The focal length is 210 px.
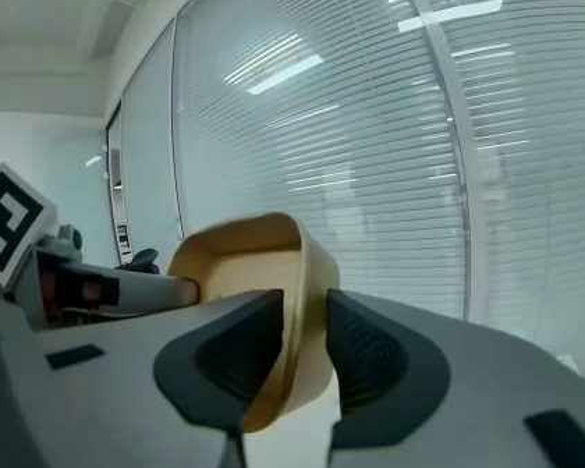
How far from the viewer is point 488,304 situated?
1.099ft

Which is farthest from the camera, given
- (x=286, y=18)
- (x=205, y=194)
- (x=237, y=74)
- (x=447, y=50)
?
(x=205, y=194)

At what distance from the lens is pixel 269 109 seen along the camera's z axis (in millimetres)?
544

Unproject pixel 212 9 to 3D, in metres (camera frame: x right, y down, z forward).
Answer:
(-0.398, -0.979, 0.593)

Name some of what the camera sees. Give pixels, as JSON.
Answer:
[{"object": "container", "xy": [248, 272]}]

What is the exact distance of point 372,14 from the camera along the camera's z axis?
309 millimetres

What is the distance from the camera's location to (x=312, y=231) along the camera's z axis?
0.560 metres

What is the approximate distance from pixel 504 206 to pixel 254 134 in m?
0.669

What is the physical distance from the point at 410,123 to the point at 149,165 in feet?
4.432

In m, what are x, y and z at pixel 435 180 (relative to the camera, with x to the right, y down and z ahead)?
(0.288, -0.099, 0.358)

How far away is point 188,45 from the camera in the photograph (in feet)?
2.363

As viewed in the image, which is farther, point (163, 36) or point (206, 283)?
point (163, 36)

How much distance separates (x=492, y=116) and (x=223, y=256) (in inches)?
19.52

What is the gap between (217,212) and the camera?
0.783 m

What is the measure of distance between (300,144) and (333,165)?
0.113m

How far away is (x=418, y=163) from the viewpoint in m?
0.369

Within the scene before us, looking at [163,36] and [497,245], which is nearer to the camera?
[497,245]

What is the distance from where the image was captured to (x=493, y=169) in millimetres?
280
